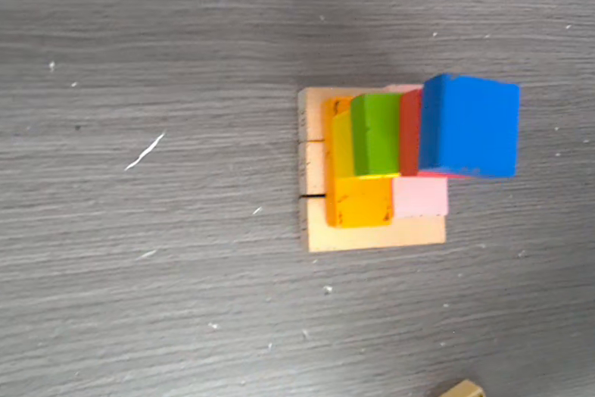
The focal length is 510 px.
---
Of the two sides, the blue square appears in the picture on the right.
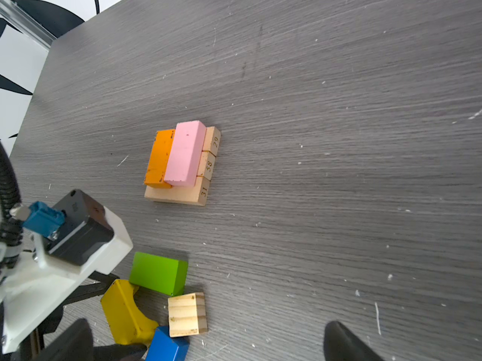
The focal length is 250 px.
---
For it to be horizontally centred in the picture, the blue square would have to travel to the right.
